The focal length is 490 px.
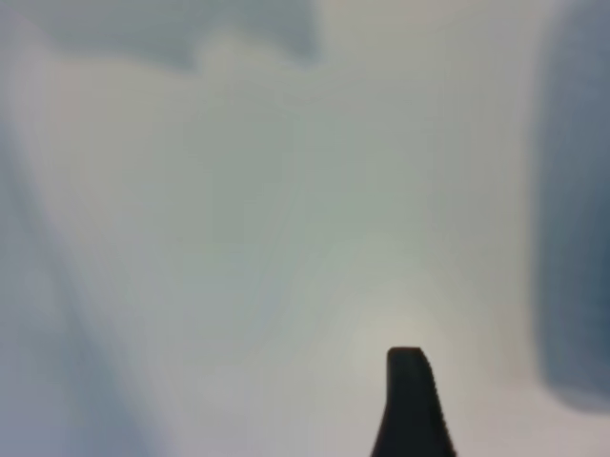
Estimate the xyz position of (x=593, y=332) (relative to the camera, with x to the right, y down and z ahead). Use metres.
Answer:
(0.168, 0.070, 0.296)

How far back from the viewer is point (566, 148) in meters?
0.264

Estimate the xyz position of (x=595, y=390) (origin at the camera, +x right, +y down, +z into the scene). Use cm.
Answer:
(17.4, 10.7, 30.5)

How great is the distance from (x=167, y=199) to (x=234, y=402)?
121mm

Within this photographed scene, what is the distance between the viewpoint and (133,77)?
215mm

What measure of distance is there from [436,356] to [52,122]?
23.2cm

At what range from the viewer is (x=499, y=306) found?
284mm

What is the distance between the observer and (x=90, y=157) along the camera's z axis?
222mm

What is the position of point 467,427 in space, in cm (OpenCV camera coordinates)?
(9.6, 13.0, 30.4)

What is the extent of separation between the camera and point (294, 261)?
0.254 m

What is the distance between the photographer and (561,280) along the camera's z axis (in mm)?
286

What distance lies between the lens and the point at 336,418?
28.7 cm

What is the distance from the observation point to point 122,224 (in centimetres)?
23.4

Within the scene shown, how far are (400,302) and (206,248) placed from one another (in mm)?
110

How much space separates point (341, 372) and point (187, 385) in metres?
0.085

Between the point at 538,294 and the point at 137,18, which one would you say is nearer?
the point at 137,18

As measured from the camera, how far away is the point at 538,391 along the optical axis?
30.4 cm

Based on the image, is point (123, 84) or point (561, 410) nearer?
point (123, 84)

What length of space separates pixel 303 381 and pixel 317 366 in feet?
0.040

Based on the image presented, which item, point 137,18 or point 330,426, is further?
point 330,426

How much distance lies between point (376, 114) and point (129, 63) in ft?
0.376
